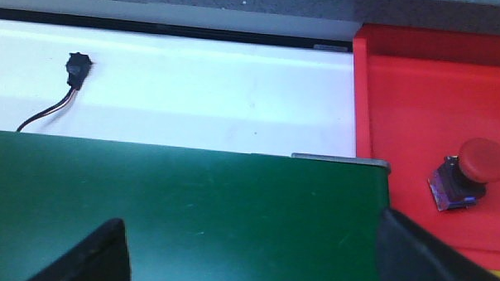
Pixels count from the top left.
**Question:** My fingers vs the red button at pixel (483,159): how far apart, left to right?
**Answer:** right by 6.9 in

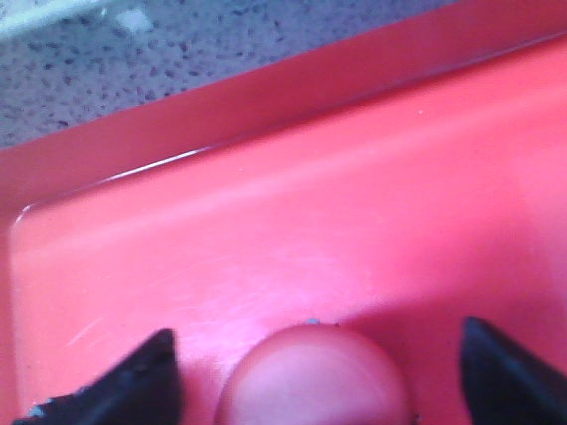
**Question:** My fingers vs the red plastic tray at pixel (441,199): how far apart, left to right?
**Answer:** right by 1.6 in

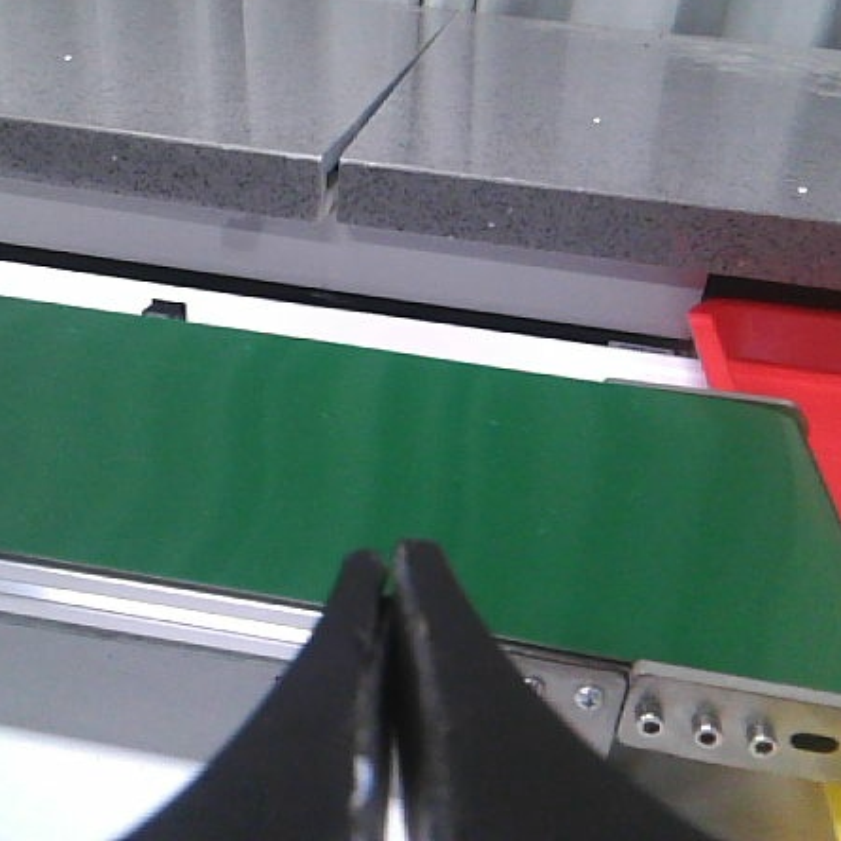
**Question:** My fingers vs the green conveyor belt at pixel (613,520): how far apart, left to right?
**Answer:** right by 2.7 in

